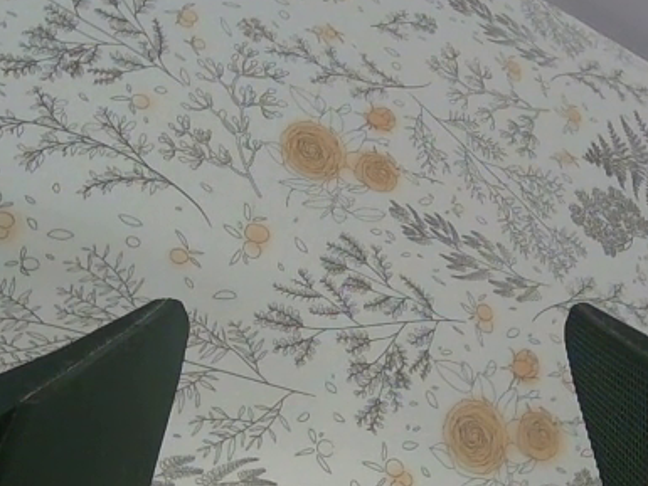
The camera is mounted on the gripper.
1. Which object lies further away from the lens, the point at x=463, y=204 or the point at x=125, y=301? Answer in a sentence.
The point at x=463, y=204, it's more distant.
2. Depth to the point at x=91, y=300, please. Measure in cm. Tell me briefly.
About 30.6 cm.
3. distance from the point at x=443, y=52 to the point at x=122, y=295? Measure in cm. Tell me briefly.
Around 27.7 cm.
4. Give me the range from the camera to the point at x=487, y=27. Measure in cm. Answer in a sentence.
Its depth is about 48.4 cm.
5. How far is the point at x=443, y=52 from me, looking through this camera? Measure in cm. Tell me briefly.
Close to 45.6 cm.
